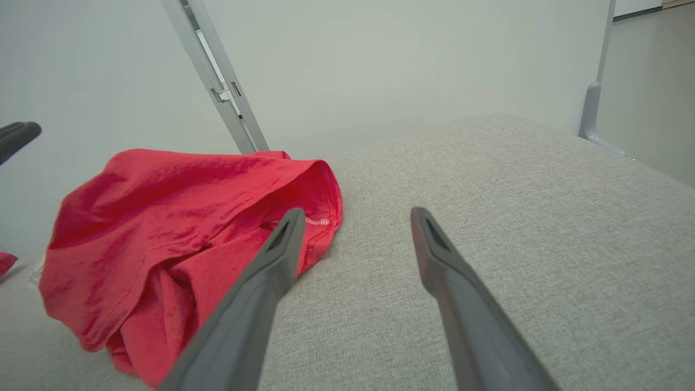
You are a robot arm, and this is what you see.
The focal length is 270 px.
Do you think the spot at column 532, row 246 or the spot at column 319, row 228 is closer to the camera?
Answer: spot at column 532, row 246
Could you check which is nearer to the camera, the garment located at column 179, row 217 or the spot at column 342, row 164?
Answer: garment located at column 179, row 217
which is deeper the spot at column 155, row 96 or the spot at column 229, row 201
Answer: spot at column 155, row 96
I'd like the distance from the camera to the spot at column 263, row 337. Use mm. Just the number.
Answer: 69
